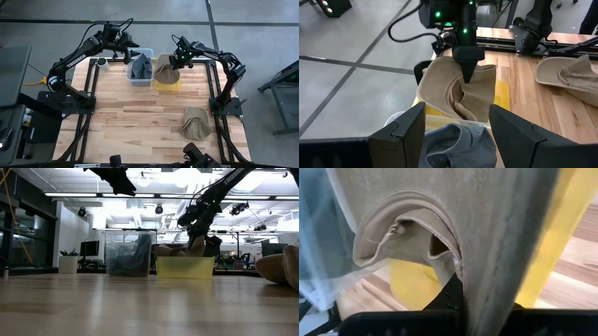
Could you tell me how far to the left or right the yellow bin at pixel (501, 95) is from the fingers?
Right: 15.9 centimetres

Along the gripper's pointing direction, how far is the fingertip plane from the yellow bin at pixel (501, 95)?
Approximately 35.5 centimetres

